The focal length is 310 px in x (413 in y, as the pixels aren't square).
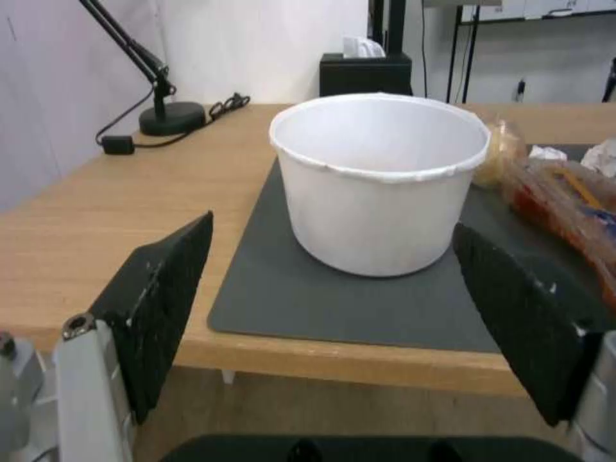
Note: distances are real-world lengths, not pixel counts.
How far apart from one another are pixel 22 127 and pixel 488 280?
4.016 feet

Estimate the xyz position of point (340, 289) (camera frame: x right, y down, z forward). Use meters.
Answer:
(0.031, 0.040, 0.293)

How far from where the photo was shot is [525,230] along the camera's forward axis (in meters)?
0.349

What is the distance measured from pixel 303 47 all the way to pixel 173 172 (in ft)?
1.423

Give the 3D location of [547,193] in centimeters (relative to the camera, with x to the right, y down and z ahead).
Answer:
(26.2, -3.2, 33.8)

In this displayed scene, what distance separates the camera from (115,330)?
0.073 metres

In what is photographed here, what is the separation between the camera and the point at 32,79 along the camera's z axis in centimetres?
84.9

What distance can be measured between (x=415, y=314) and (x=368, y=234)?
65mm

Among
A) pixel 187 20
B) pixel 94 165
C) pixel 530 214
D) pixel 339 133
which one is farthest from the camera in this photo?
pixel 187 20

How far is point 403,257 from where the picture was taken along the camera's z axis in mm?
285

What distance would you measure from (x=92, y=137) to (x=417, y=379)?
100.4 cm

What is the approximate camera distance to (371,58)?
68.2 cm

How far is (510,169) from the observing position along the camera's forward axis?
1.301 ft

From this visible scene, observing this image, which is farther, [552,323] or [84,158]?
[84,158]

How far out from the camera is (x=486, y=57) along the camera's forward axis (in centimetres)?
274.6

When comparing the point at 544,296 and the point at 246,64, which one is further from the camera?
the point at 246,64

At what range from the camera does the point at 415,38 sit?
2723 millimetres

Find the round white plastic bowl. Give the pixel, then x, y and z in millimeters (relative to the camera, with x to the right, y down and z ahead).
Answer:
[378, 187], at (56, -27, 245)
